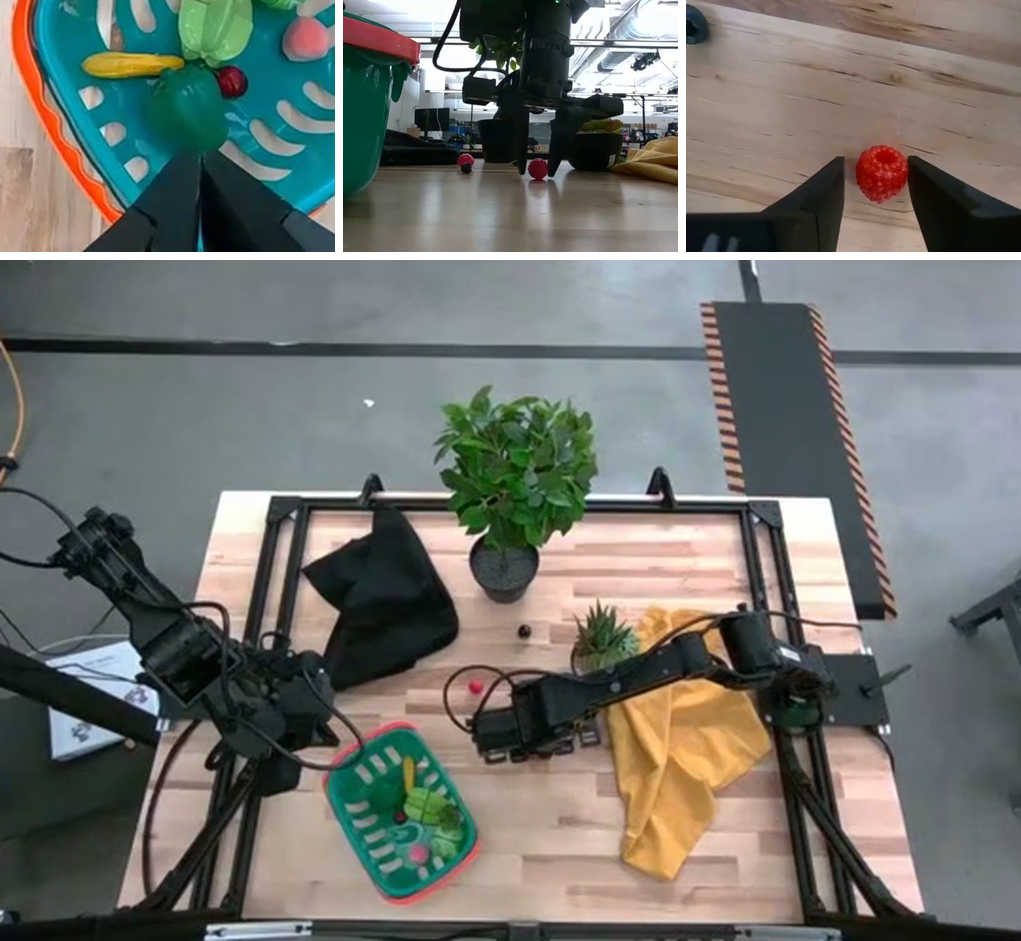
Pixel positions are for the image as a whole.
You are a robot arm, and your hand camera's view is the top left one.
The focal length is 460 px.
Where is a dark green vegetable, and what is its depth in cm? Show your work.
Location: (187, 106)
Endpoints: (156, 126), (221, 95)
Size in pixels = √((221 − 156)² + (126 − 95)²) = 72 px
Physical size ≈ 4.3 cm
Distance from the camera = focal length × physical size / size in pixels = 460 × 4.3 / 72 = 27.5 cm
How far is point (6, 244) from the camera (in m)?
0.27
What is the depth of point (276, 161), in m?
0.29
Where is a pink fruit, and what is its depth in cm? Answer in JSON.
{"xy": [305, 37], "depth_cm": 31.3}
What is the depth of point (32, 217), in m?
0.28
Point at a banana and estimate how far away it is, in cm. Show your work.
Location: (130, 65)
Endpoints: (82, 65), (182, 65)
Size in pixels = 182 − 82 = 100 px
Physical size ≈ 6.5 cm
Distance from the camera = focal length × physical size / size in pixels = 460 × 6.5 / 100 = 29.9 cm
